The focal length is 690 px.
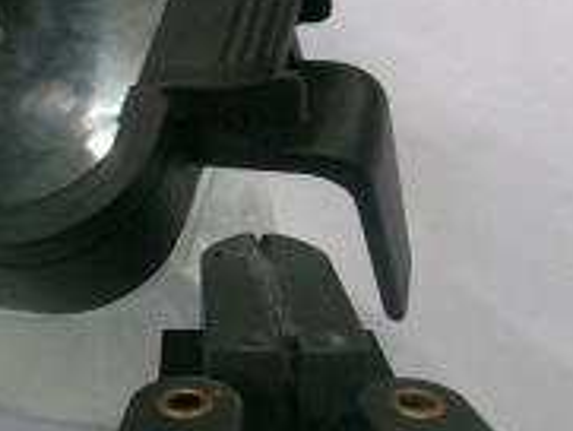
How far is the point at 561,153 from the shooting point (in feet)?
0.611

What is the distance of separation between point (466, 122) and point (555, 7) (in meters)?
0.051

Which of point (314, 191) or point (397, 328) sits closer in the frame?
point (397, 328)

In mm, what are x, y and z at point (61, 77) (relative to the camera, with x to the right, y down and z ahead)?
(-34, -21, 103)

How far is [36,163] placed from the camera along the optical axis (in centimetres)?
9.4

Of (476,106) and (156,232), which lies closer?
(156,232)

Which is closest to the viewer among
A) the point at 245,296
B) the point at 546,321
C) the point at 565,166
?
the point at 245,296

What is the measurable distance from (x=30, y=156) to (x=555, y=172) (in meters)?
0.136

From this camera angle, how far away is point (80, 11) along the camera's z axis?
111 mm

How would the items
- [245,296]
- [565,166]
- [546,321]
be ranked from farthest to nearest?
[565,166] → [546,321] → [245,296]

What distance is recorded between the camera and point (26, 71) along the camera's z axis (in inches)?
4.11

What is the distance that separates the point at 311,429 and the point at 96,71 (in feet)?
0.201

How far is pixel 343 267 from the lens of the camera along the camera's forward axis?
0.175 meters

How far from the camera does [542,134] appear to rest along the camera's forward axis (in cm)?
19.0

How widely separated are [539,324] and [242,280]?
0.092 meters

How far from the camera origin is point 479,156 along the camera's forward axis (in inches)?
7.42

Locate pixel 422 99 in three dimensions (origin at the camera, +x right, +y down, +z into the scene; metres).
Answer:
(0.037, -0.032, 0.202)

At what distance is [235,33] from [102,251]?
3.6 centimetres

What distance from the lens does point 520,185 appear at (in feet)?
0.597

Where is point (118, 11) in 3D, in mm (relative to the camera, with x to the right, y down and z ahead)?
(-27, -33, 110)

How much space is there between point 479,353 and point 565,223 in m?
0.041

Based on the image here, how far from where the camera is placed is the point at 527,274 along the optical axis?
0.168 m

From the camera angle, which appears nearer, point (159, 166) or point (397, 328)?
point (159, 166)
